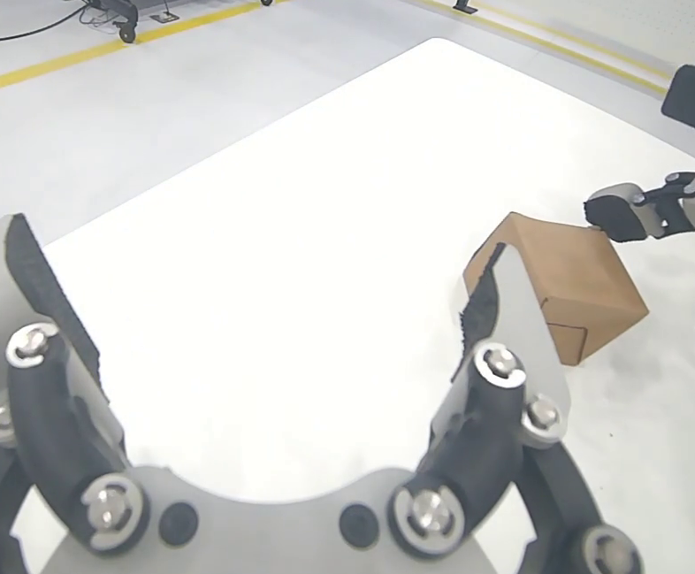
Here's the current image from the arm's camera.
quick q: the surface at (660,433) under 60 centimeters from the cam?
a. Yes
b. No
a. Yes
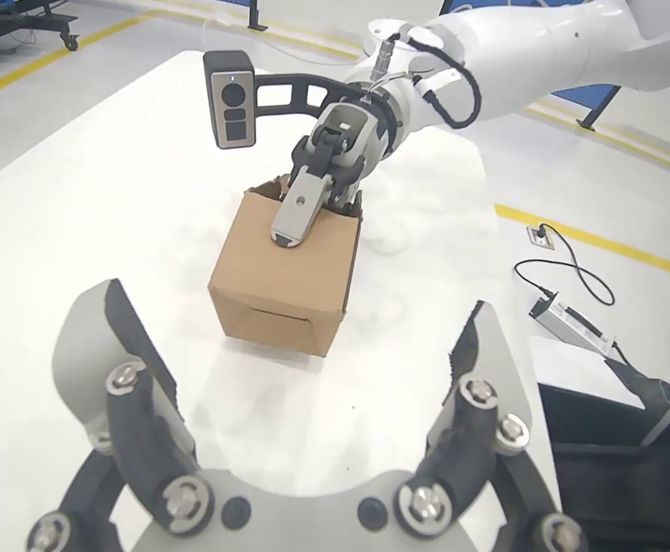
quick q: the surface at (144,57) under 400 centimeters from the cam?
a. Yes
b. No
a. Yes
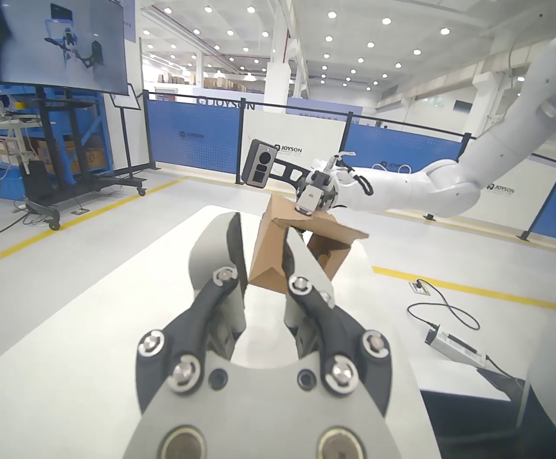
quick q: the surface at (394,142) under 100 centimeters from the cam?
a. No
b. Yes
a. No
